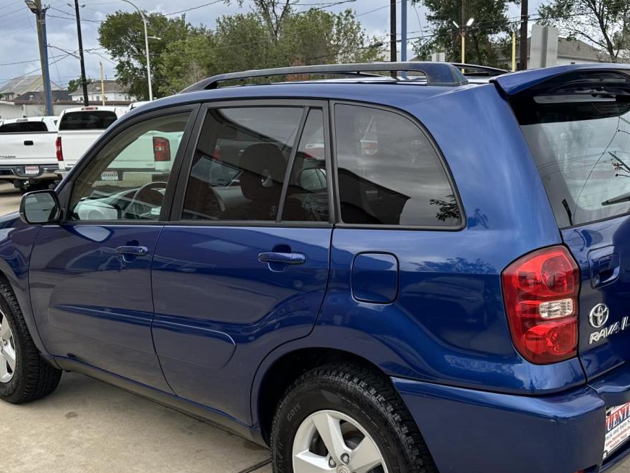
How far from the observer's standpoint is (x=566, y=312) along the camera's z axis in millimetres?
2255

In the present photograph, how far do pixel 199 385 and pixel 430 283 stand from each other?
1308 millimetres

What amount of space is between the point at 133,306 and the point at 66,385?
1746 mm

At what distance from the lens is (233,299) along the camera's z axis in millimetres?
2944

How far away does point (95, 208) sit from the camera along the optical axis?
3.81 meters

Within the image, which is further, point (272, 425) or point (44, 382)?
point (44, 382)

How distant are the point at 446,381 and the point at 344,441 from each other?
0.54 metres

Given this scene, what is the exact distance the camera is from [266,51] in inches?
2165

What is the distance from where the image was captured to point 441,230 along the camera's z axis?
7.86 feet

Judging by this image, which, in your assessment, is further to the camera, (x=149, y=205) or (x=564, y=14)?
(x=564, y=14)

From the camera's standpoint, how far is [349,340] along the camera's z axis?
2.53 m

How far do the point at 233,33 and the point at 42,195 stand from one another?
53.8 m

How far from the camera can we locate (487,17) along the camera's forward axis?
58.7 meters

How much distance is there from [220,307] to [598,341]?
1409 mm

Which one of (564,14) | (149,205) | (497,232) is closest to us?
(497,232)

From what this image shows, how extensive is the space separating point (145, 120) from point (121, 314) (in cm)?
90

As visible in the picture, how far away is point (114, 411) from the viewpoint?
446 centimetres

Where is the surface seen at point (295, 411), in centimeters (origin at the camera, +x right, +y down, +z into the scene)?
(-7, 63, 276)

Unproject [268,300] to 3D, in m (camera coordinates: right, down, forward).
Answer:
(-0.17, 0.23, 2.81)

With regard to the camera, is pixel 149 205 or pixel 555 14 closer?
pixel 149 205

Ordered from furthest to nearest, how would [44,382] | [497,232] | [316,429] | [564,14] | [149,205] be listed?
[564,14] > [44,382] > [149,205] > [316,429] > [497,232]

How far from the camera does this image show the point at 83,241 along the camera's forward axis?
3739mm

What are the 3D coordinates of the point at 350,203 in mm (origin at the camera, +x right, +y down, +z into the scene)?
(125, -113, 2661)
